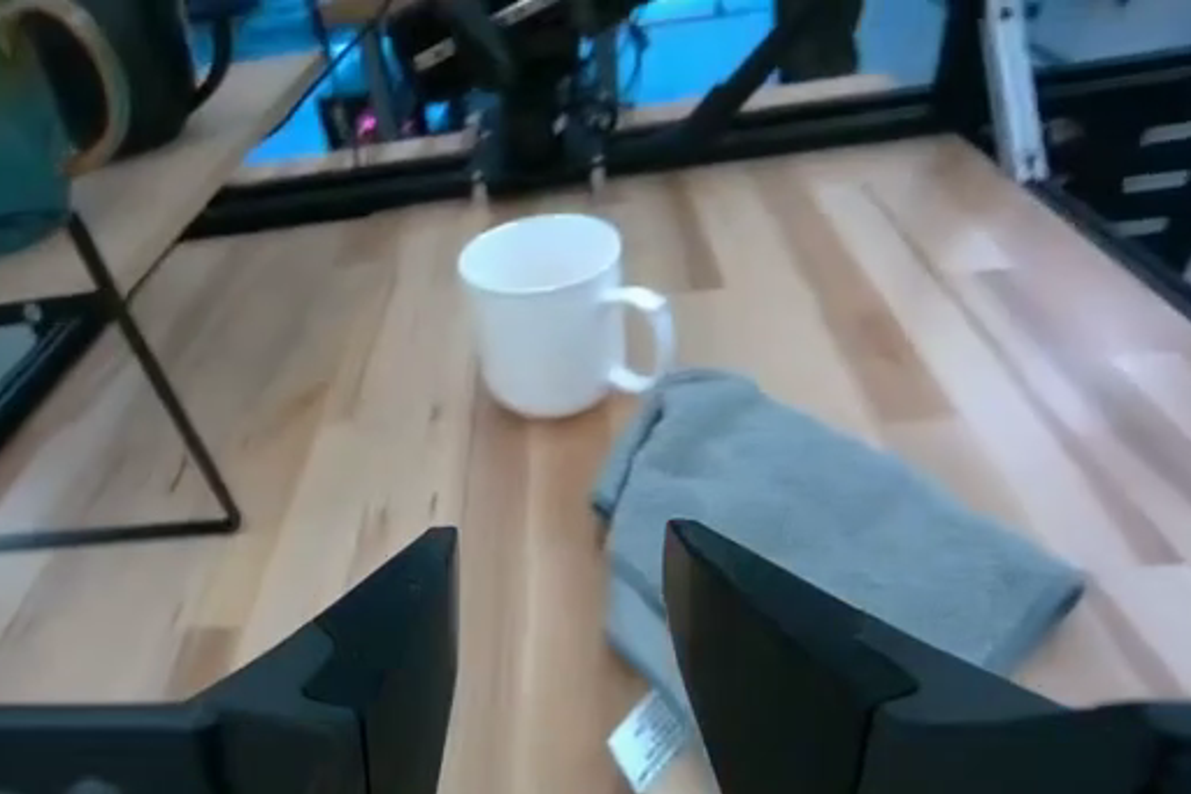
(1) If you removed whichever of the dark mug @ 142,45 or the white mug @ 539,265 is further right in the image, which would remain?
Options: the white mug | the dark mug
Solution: the dark mug
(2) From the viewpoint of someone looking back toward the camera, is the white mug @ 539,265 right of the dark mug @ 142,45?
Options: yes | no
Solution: no
